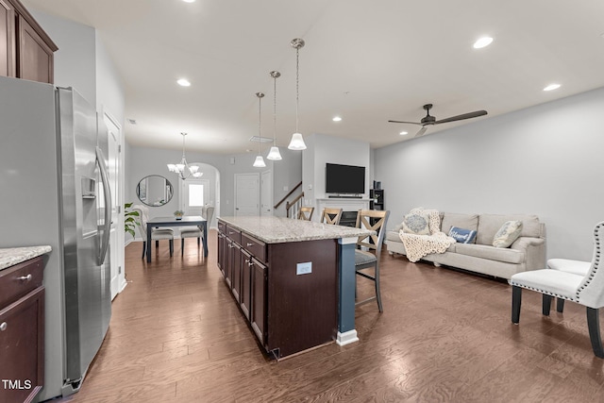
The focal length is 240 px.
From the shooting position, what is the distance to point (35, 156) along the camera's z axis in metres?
1.25

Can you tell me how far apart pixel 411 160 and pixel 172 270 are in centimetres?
568

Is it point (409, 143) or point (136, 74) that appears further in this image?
point (409, 143)

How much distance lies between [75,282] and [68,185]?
54 centimetres

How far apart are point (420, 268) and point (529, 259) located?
1440 millimetres

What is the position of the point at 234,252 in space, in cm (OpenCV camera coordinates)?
(-72, 54, 258)

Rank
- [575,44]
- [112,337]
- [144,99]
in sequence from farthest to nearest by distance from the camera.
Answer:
[144,99]
[575,44]
[112,337]

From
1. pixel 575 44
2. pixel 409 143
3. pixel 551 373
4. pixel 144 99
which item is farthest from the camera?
pixel 409 143

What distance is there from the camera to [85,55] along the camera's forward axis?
220 centimetres

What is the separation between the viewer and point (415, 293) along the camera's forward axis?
9.80 ft

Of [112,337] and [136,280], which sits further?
[136,280]

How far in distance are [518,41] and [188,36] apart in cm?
314

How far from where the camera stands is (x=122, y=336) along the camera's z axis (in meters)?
1.98

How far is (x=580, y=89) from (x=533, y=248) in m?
2.28

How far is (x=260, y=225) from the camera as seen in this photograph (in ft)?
8.14

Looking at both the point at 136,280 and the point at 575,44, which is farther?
the point at 136,280

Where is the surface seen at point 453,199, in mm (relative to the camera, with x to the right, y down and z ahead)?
(3189, -40, 5117)

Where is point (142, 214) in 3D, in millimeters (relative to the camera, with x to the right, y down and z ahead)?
(-3087, 255, 4691)

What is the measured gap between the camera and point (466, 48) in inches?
96.3

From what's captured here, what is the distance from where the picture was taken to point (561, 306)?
2432 mm

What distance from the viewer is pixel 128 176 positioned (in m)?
6.80

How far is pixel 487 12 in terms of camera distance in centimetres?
198

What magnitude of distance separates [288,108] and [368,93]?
132cm
